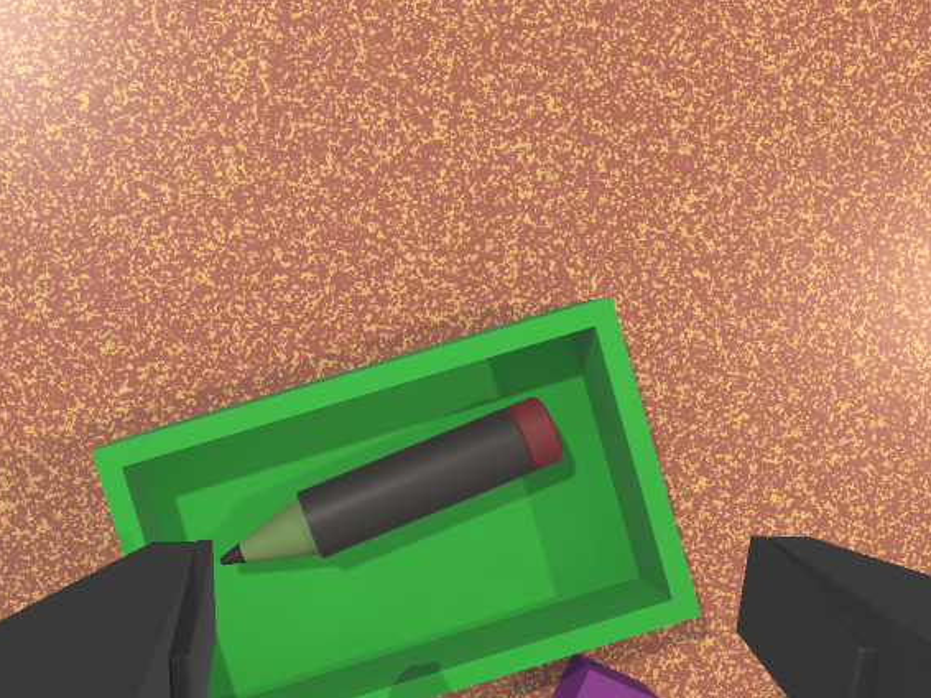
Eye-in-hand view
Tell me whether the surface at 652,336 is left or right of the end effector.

Right.

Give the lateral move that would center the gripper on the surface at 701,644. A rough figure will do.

82 millimeters to the right.

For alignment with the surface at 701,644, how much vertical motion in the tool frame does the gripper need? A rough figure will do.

76 millimeters down.

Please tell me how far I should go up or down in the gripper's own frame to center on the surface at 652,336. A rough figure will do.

5 millimeters up.

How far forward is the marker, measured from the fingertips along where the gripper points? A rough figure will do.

90 millimeters.

